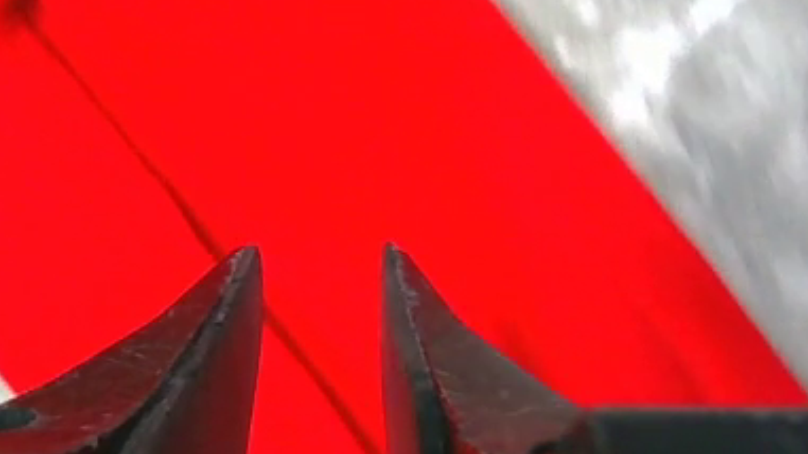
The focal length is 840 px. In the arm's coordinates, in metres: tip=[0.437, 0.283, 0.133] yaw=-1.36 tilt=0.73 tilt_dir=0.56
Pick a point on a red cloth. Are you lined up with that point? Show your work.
Red cloth: at (98, 1)
Going straight down, the gripper lands at: (441, 158)
Error right in the image ≈ -0.115 m
Error up in the image ≈ 0.047 m
Image right, in the arm's axes = (cos(yaw), sin(yaw)) = (cos(-1.36), sin(-1.36)) = (0.209, -0.978)
Image up, in the arm's axes = (-sin(yaw), cos(yaw)) = (0.978, 0.209)
Move = error right × image right + error up × image up = -0.115 × (0.209, -0.978) + 0.047 × (0.978, 0.209) = (0.022, 0.122) m
New position = tip + move = (0.437, 0.283) + (0.022, 0.122) = (0.459, 0.405) m
Length of the move = √(0.022² + 0.122²) = 0.124 m
Lined up (within 0.02 m)? 0.124 ≥ 0.02, so no
